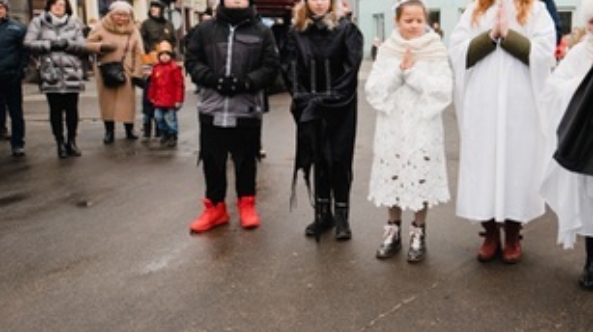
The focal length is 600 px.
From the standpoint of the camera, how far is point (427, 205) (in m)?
4.31

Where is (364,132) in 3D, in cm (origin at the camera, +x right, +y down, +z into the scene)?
(120, -58, 1002)

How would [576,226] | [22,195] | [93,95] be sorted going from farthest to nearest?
[93,95] > [22,195] > [576,226]

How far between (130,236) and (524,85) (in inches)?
133

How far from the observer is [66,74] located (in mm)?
8571

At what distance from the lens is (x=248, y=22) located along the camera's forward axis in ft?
16.7

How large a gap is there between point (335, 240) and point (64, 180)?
3864 mm

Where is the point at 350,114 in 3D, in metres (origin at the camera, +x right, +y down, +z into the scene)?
(0.47, -0.42, 4.83)

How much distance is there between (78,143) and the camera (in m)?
9.74

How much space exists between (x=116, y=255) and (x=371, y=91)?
226 centimetres

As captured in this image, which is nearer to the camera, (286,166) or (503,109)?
(503,109)

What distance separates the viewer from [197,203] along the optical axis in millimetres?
6154

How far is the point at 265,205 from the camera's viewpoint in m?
6.01

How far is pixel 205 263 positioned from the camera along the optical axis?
455 centimetres

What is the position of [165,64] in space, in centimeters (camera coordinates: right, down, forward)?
(-180, -149, 906)

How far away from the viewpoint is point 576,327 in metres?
3.17

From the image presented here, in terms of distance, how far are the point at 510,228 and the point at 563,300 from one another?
76cm

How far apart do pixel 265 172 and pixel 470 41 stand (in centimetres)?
379

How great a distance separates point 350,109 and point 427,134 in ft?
2.54

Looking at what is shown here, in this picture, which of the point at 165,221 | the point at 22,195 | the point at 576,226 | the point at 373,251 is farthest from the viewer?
the point at 22,195

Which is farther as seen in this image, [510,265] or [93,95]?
[93,95]

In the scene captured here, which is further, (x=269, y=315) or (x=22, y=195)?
(x=22, y=195)

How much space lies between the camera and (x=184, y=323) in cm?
363
